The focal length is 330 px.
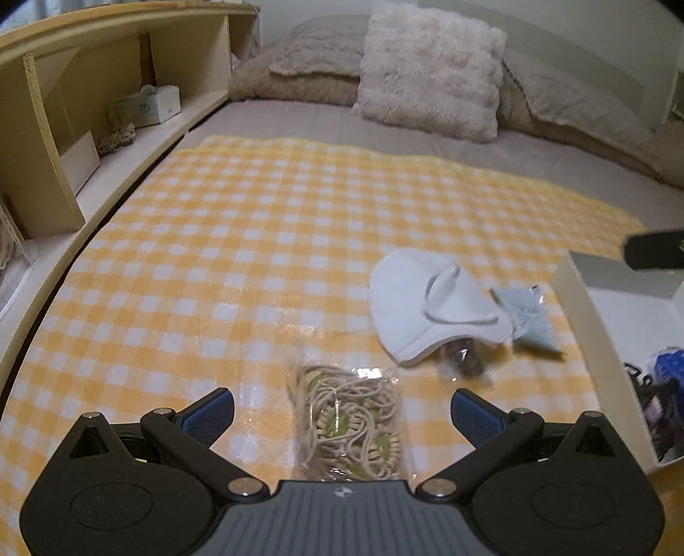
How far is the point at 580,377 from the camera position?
25.5 cm

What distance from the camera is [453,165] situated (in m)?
0.563

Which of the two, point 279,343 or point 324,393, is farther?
point 279,343

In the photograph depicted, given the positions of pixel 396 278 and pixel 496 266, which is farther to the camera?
pixel 496 266

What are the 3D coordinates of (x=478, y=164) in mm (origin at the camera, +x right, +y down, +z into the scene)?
(270, -232, 590)

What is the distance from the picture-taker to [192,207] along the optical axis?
0.390 metres

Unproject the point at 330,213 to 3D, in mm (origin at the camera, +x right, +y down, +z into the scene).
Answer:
(-15, -82, 412)

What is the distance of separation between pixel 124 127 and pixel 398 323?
638 millimetres

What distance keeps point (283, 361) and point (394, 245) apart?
202mm

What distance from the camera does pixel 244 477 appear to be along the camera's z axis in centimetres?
5.9

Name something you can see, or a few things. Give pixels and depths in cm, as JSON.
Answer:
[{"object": "checked cloth", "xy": [264, 222], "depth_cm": 38.0}, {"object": "white box", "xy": [583, 328], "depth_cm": 27.7}, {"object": "mask", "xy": [431, 310], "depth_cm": 26.8}, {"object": "small packet", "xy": [464, 361], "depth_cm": 25.6}, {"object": "flat sachet", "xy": [530, 321], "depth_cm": 30.2}]

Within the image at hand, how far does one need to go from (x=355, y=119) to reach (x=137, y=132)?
499 millimetres

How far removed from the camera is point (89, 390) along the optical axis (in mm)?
200

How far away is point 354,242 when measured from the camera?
37.5 cm

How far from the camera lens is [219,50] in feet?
2.312

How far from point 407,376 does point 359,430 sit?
0.082 m

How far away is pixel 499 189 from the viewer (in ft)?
1.715

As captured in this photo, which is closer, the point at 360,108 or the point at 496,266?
the point at 496,266
